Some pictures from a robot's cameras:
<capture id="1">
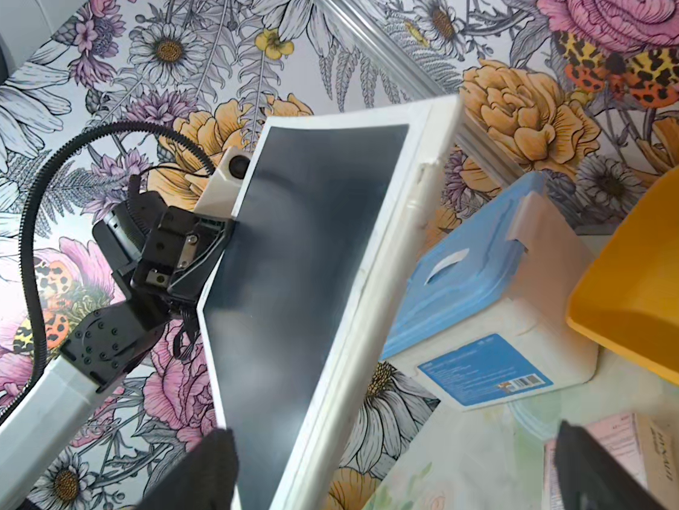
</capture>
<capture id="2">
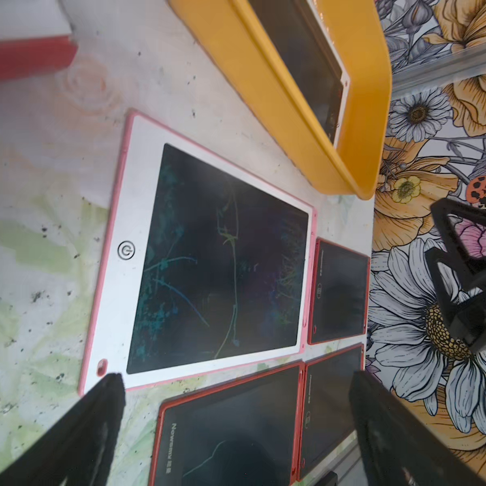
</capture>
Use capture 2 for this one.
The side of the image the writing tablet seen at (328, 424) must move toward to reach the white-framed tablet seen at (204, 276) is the left.
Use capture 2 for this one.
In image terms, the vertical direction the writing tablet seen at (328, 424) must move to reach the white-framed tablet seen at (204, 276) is up.
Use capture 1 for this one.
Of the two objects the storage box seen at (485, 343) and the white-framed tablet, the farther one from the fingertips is the storage box.
